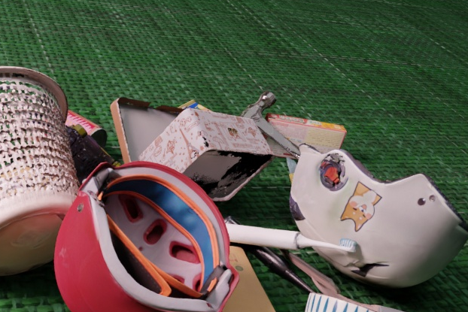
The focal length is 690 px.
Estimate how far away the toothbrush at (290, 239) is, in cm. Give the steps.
Opposite edges: (228, 232), (356, 249)
Real size parallel to the image plane ≈ 18.1 cm
Size in pixels = sqrt((356 - 228)^2 + (249 - 232)^2) = 129 px
Distance = focal length * real size / size in pixels = 690 * 18.1 / 129 = 96.8 cm
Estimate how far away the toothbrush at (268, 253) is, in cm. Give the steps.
Opposite edges: (225, 220), (315, 292)
Real size parallel to the image plane ≈ 16.6 cm
Size in pixels = sqrt((315 - 225)^2 + (292 - 220)^2) = 115 px
Distance = focal length * real size / size in pixels = 690 * 16.6 / 115 = 99.6 cm
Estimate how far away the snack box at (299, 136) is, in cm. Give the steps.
Opposite edges: (263, 136), (340, 147)
Real size parallel to the image plane ≈ 14.7 cm
Size in pixels = sqrt((340 - 263)^2 + (147 - 136)^2) = 78 px
Distance = focal length * real size / size in pixels = 690 * 14.7 / 78 = 130.0 cm
